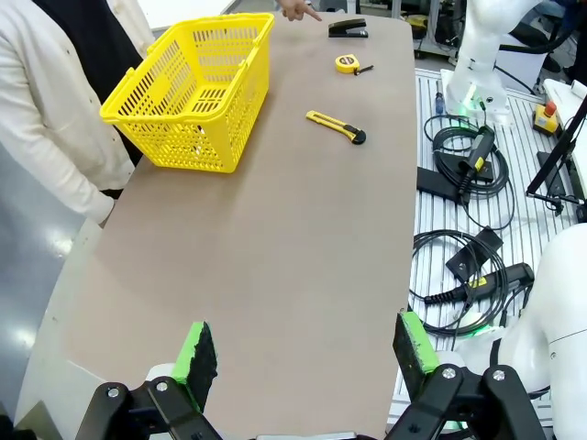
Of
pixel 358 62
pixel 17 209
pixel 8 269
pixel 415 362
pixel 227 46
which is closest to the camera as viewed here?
pixel 415 362

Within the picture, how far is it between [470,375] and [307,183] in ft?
1.78

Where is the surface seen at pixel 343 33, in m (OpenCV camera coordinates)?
(0.153, -0.562, 0.866)

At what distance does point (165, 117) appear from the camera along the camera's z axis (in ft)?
1.57

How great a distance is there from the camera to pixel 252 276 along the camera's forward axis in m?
0.54

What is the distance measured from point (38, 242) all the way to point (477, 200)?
93.41 inches

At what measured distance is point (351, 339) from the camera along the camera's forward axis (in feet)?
1.54

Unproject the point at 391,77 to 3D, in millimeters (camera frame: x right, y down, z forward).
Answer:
(251, -368, 758)

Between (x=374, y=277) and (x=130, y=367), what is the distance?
43.4cm

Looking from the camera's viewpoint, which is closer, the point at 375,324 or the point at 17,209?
the point at 375,324

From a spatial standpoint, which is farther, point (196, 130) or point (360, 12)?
point (360, 12)

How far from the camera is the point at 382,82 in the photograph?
753 mm

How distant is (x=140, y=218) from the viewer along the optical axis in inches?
24.33

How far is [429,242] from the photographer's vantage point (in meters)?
0.68

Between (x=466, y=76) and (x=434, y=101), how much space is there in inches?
5.39

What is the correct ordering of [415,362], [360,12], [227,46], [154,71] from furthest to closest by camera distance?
[360,12] > [227,46] > [154,71] > [415,362]

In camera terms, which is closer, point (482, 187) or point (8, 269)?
point (482, 187)

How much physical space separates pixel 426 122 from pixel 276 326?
709 mm

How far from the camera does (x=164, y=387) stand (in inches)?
3.55

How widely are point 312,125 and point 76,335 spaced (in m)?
0.64

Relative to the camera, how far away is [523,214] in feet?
2.27

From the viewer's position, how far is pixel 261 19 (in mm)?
616

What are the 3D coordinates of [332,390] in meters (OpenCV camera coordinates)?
(0.059, 0.242, 0.436)
